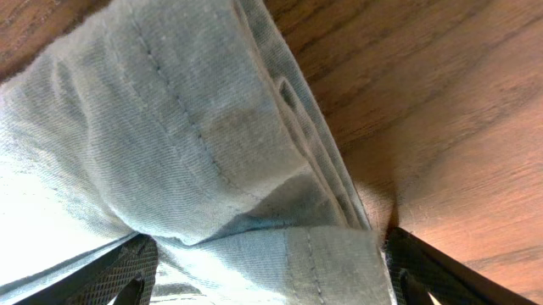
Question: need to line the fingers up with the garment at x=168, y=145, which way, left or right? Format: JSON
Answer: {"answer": "left"}

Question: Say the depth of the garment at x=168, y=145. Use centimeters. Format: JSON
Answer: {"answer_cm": 7.0}

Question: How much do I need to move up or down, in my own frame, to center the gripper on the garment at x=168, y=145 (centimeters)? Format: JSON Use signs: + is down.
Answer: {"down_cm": -4.3}

